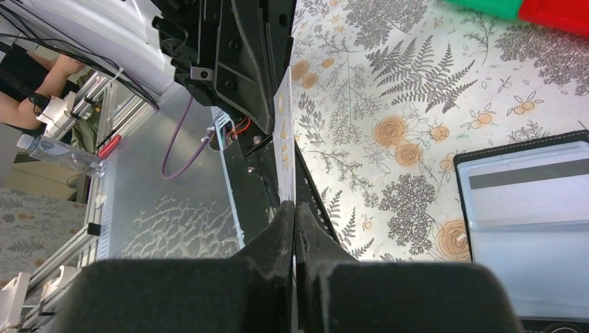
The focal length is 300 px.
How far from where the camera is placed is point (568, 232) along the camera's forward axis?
22.7 centimetres

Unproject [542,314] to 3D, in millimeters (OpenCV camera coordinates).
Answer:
(180, 106, 218)

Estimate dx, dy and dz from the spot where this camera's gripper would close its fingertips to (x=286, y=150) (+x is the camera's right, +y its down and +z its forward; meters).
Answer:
(-0.006, -0.031, 0.038)

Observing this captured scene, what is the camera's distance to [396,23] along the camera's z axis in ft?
1.39

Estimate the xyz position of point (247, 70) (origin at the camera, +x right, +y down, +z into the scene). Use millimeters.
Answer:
(-36, -72, 215)

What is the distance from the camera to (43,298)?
668 mm

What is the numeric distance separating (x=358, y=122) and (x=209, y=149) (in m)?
0.30

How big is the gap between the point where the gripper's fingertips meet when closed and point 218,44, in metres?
0.15

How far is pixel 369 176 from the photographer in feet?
1.16

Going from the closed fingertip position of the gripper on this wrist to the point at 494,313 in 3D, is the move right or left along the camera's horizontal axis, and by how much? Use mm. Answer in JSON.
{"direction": "right", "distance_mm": 21}

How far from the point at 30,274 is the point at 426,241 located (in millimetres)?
930

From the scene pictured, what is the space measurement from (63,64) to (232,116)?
3.705ft

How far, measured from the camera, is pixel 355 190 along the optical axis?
357 mm

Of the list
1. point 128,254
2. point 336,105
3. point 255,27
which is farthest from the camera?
point 128,254

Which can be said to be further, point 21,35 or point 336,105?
point 21,35

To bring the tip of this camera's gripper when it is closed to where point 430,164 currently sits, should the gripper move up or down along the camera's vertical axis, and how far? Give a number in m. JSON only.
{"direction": "up", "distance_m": 0.025}

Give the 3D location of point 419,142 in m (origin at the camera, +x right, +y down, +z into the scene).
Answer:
(0.137, -0.031, 0.335)

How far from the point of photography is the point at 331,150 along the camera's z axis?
400mm

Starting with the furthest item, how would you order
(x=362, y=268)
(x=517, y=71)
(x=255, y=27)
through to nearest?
(x=517, y=71), (x=255, y=27), (x=362, y=268)

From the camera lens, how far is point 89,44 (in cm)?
64.1

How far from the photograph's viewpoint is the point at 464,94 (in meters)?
0.33

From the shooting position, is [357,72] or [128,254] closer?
[357,72]

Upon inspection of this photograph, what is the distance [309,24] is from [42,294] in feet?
2.77

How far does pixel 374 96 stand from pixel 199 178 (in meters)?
0.33

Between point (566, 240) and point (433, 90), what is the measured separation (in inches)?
7.80

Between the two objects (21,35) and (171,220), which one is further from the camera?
(21,35)

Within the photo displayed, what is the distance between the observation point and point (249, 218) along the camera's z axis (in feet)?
1.40
